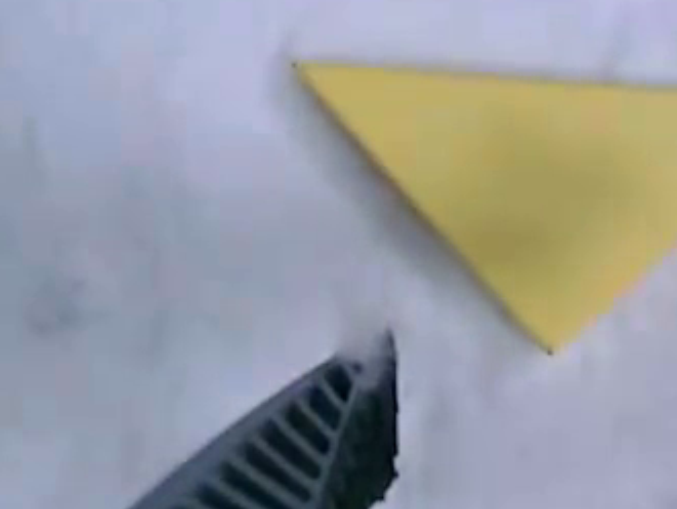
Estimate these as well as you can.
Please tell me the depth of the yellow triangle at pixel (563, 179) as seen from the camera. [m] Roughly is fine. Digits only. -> 0.14
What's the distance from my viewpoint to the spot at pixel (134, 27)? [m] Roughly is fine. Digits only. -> 0.15
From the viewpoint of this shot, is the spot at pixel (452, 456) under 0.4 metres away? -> Yes
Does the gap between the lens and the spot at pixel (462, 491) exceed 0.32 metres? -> No
